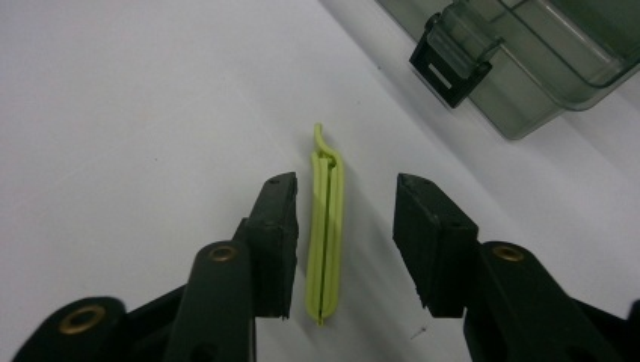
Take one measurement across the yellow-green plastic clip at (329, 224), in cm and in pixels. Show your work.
Real span ~ 1.0 cm
Endpoints: (311, 224), (341, 225)
Apparent span = sqrt((341 - 311)**2 + (225 - 224)**2) = 30 px
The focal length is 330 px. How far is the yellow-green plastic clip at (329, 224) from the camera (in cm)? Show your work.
Distance from the camera = focal length * real span / apparent span = 330 * 1.0 / 30 = 11.0 cm
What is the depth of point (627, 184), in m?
0.124
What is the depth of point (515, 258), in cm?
6.5
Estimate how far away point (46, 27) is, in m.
0.142
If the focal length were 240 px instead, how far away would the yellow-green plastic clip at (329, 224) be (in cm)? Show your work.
Distance from the camera = focal length * real span / apparent span = 240 * 1.0 / 30 = 8.0 cm
